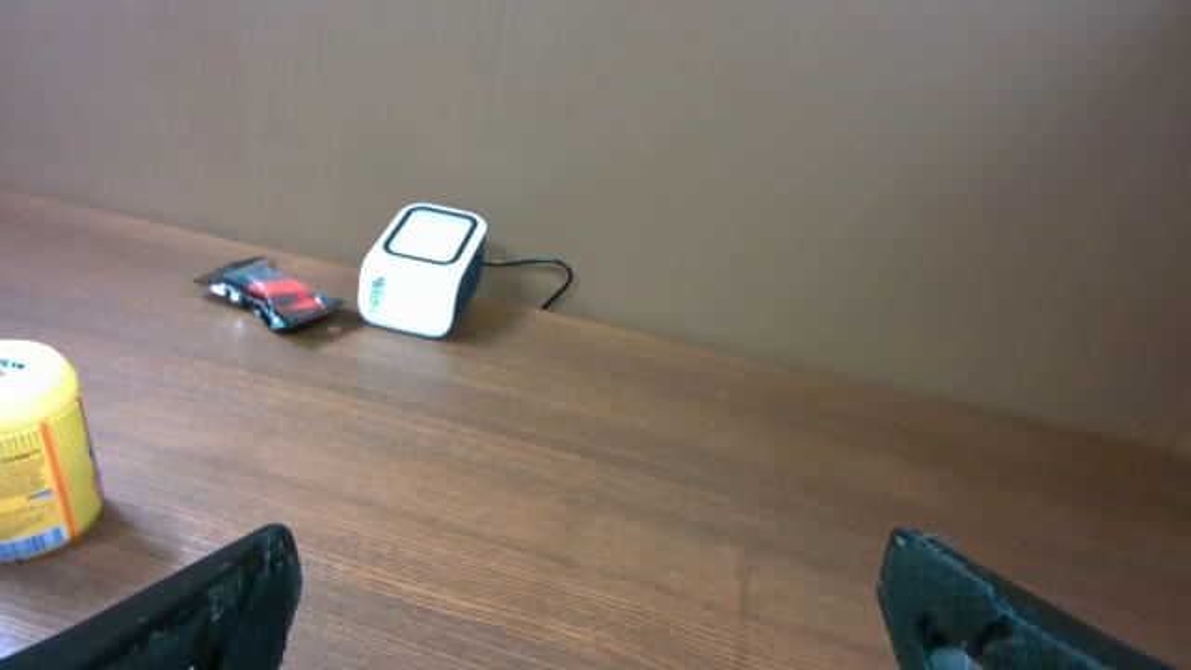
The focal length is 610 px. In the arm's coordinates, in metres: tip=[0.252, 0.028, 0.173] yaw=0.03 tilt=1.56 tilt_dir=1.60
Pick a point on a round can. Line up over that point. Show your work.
Round can: at (51, 492)
Spot straight below the gripper: below the picture
Offset right in the picture ≈ -0.227 m
Offset up in the picture ≈ 0.148 m
Picture right, in the arm's axes = (cos(yaw), sin(yaw)) = (cos(0.03), sin(0.03)) = (1.000, 0.030)
Picture up, in the arm's axes = (-sin(yaw), cos(yaw)) = (-0.030, 1.000)
Move = offset right * picture right + offset up * picture up = -0.227 * (1.000, 0.030) + 0.148 * (-0.030, 1.000) = (-0.231, 0.141) m
Target = tip + move = (0.252, 0.028) + (-0.231, 0.141) = (0.021, 0.169) m
Distance to move = sqrt((-0.231)^2 + 0.141^2) = 0.271 m
Lined up before moving (within 0.02 m)? 0.271 >= 0.02, so no
